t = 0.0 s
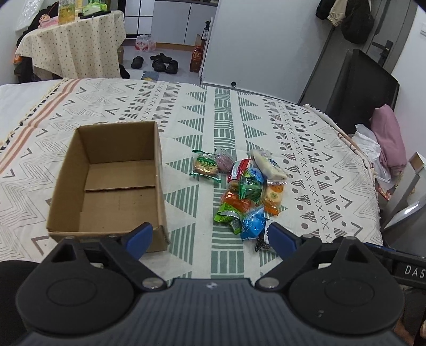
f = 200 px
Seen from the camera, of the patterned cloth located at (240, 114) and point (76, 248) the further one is the patterned cloth located at (240, 114).
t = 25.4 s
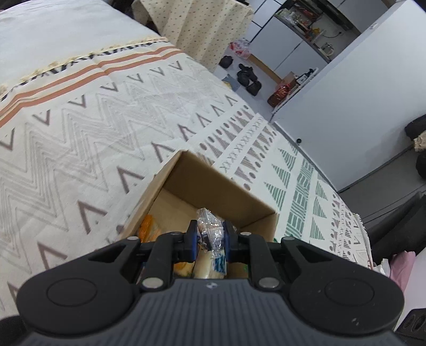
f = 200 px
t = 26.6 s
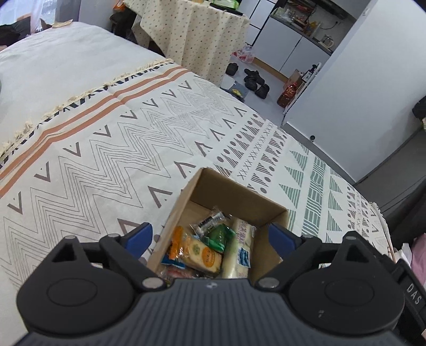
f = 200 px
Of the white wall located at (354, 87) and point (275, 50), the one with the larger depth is point (275, 50).
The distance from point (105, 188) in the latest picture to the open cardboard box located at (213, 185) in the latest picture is 7 inches.
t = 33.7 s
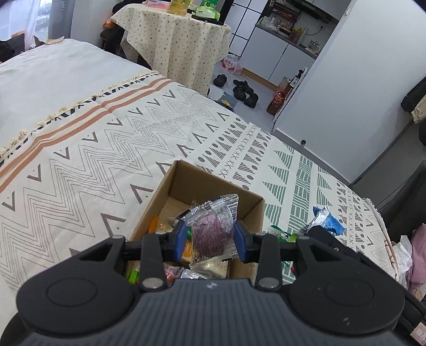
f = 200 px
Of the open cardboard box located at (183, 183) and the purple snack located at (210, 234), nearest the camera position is the purple snack.
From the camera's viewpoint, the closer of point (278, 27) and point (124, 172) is point (124, 172).
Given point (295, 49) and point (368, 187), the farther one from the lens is point (295, 49).
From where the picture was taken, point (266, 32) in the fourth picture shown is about 76 inches away.
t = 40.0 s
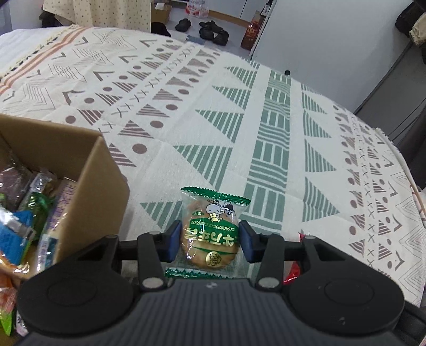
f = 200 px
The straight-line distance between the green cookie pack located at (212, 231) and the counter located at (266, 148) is 7 inches.
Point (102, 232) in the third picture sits 10 inches from the camera.
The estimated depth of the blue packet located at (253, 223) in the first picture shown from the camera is 12 inches.
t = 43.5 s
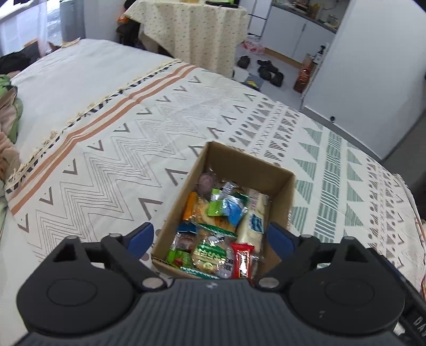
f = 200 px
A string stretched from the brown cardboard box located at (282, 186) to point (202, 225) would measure 6 inches.
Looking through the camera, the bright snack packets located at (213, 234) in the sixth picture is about 10 inches away.
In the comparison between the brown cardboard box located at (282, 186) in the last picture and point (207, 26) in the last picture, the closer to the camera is the brown cardboard box located at (282, 186) in the last picture.
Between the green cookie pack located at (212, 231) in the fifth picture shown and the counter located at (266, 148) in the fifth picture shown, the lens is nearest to the green cookie pack.
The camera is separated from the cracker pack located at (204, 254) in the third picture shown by 10 inches.
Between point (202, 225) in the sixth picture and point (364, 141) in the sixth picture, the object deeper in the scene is point (364, 141) in the sixth picture.
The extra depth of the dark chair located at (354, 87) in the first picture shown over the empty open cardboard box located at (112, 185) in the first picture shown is 10 inches.
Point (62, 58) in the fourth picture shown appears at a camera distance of 22 inches.
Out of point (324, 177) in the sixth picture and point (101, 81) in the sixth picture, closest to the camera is point (324, 177) in the sixth picture.
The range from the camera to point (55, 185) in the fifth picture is 6 inches.
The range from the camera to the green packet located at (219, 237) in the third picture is 11 inches.
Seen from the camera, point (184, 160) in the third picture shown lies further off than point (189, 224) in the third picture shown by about 3 inches.
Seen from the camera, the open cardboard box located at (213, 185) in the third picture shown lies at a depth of 12 inches.
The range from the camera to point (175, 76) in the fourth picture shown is 31 inches.
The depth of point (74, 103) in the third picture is 15 inches.
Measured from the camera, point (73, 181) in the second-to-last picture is 6 inches away.
